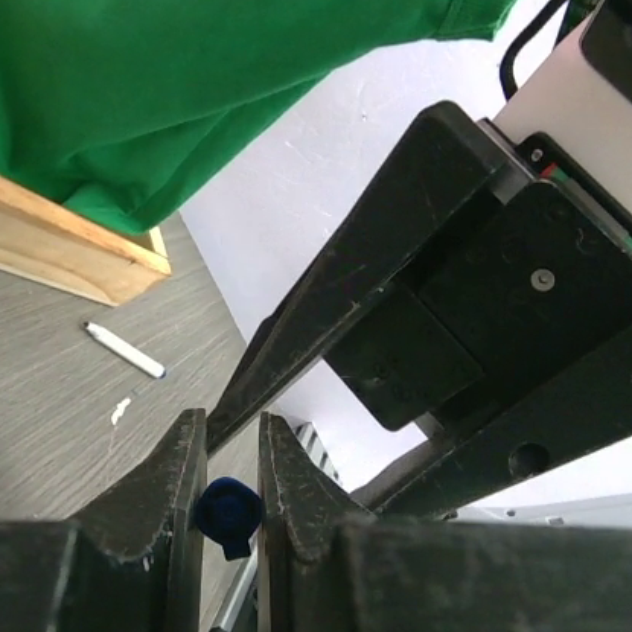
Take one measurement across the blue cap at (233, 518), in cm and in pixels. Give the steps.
True size ≈ 1.3 cm
Edge pixels: (205, 488), (250, 536)
Apparent size = √((250 − 205)² + (536 − 488)²) = 66 px
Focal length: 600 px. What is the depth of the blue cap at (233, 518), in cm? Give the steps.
Distance = focal length × true size / apparent size = 600 × 1.3 / 66 = 11.8 cm
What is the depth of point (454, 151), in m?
0.13
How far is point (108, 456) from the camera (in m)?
0.37
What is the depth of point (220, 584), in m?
0.42
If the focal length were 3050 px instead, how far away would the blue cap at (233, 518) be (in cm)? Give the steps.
Distance = focal length × true size / apparent size = 3050 × 1.3 / 66 = 60.1 cm
